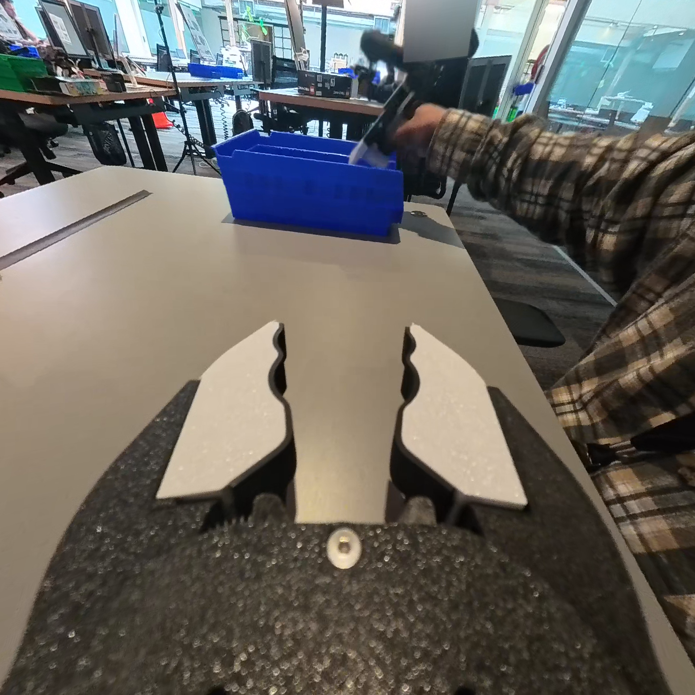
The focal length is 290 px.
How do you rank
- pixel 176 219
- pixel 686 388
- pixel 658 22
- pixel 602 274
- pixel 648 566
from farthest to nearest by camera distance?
pixel 658 22
pixel 176 219
pixel 602 274
pixel 686 388
pixel 648 566

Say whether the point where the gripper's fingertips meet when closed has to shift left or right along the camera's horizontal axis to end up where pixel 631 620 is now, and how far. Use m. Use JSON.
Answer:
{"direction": "right", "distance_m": 0.045}

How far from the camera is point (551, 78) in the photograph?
295.7 centimetres

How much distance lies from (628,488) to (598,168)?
1.188 ft

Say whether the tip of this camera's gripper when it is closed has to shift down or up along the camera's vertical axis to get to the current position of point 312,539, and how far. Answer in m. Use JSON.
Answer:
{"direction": "down", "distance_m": 0.043}

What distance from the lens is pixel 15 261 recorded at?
0.342m

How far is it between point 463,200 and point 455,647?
4.019 metres

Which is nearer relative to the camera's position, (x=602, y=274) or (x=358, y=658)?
(x=358, y=658)

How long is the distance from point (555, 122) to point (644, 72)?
832 millimetres

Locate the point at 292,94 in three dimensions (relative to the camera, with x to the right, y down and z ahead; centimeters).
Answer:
(-27.1, -124.7, 143.9)

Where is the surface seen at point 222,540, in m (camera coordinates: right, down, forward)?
(-0.021, 0.033, 0.050)

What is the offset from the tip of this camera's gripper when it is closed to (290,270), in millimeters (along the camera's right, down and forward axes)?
(-75, -92, 243)

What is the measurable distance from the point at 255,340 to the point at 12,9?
20.034 ft

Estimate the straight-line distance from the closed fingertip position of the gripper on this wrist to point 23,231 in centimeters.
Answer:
52.7

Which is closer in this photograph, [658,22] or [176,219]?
[176,219]

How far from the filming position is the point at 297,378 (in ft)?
0.829

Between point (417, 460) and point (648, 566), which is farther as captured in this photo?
point (648, 566)

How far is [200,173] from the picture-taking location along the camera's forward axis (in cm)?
313.8

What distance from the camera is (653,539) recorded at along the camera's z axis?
0.181 meters

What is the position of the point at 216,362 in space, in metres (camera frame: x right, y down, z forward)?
(-0.044, 0.005, 0.098)

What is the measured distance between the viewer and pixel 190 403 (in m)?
0.082

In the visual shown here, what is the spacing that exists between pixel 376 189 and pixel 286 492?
0.423 m

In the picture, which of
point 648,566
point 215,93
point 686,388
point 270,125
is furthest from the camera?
point 215,93

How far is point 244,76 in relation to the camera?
3.969 meters

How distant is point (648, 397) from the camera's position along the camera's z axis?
0.218m

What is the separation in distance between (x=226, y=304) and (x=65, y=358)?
141 mm

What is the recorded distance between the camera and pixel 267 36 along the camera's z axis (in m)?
4.827
